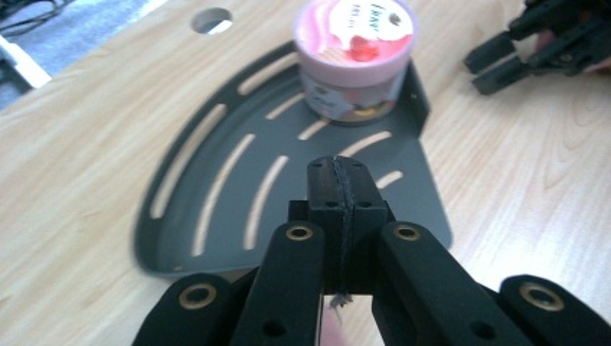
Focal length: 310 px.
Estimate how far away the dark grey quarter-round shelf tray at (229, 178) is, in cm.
25.7
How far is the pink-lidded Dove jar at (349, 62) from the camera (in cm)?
24.1
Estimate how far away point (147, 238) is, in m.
0.224
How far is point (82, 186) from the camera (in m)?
0.278
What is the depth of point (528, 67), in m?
0.256
